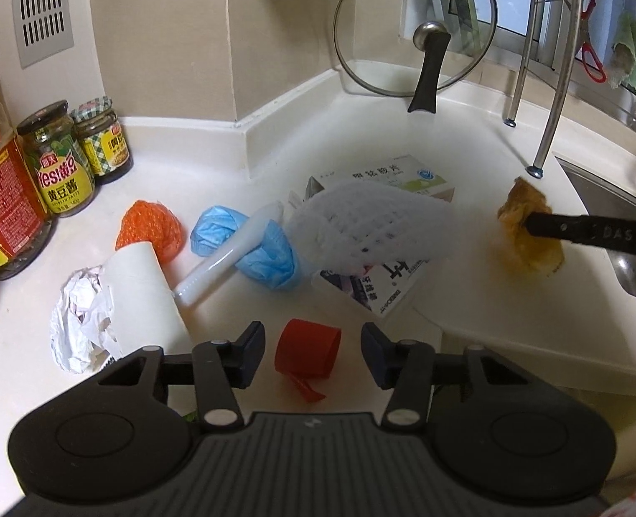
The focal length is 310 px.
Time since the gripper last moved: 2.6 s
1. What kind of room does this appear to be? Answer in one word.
Kitchen
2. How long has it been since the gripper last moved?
It has been 2.6 s since the gripper last moved.
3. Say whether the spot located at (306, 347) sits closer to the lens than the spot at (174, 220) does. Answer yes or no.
yes
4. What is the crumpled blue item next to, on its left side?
A crumpled orange item
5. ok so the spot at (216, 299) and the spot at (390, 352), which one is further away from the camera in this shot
spot at (216, 299)
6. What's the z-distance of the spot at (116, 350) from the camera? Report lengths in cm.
14.8
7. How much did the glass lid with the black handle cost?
The photo doesn't show what the lid cost, so I can't tell.
